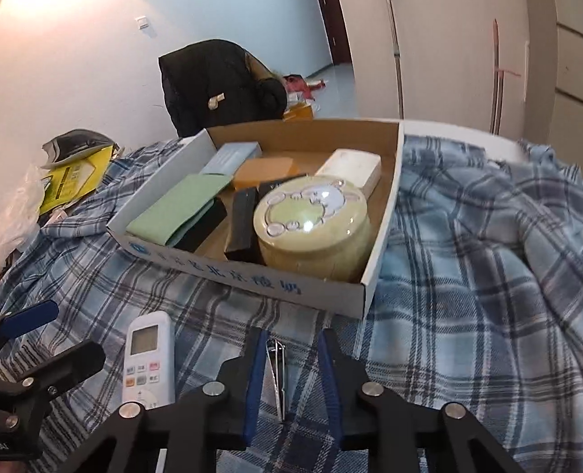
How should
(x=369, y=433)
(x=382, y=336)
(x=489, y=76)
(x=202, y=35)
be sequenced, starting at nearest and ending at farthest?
1. (x=369, y=433)
2. (x=382, y=336)
3. (x=489, y=76)
4. (x=202, y=35)

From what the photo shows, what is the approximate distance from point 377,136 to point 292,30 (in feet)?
11.405

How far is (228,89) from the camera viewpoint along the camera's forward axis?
123.6cm

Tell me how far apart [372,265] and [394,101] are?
4.927 feet

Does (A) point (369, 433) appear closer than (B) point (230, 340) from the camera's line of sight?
Yes

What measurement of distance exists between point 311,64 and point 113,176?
3643 millimetres

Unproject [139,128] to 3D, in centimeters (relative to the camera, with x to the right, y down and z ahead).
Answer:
(-103.9, -77.4, 161.8)

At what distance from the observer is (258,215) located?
0.559ft

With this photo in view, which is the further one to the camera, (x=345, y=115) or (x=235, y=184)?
(x=345, y=115)

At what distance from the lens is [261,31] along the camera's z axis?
2.322m

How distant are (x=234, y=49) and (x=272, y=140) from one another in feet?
4.005

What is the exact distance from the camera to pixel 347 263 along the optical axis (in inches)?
6.13

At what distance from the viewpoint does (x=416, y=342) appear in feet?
0.440

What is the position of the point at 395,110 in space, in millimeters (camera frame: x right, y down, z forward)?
(572, -712, 1361)

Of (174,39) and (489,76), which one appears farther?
(174,39)

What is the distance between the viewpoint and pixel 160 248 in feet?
0.628

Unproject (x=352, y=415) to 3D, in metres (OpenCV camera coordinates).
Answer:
(0.017, 0.049, 0.064)

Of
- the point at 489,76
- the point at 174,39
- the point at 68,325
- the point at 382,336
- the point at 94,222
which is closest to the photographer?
the point at 382,336

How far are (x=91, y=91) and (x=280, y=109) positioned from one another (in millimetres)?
1208

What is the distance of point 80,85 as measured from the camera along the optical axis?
113.6 cm

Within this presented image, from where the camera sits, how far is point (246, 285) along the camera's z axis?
0.180 meters

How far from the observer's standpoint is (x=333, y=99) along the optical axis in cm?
255.2

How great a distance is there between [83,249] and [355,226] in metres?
0.358
